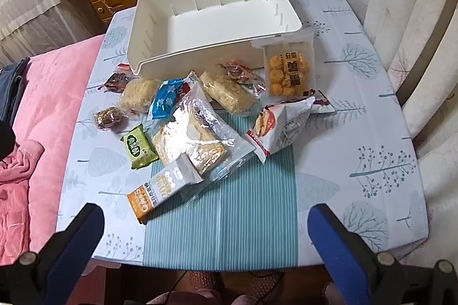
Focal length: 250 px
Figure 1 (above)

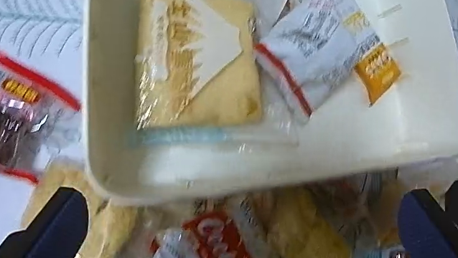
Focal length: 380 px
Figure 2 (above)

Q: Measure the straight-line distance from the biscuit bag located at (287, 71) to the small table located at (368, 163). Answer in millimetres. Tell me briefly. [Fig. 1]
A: About 200 millimetres, straight-line.
